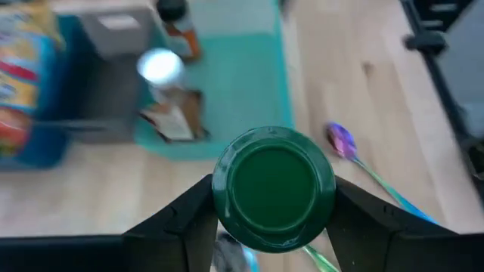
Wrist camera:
Operator: To be at the spice jar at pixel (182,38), must the green lid at pixel (274,186) go farther from the camera or closer to it?
Options: farther | closer
Robot: farther
Operator: With respect to the picture, does the green lid at pixel (274,186) head down or up to reach the white lid at pixel (160,64)?
Options: up | down
Robot: up
Operator: Seen from the camera, does the green lid at pixel (274,186) appear farther or closer than the white lid at pixel (160,64)?
Options: closer | farther
Robot: closer
Operator: Horizontally, relative to the spice jar, is the green lid at pixel (274,186) left or right in the picture?
Options: right | left
Robot: right
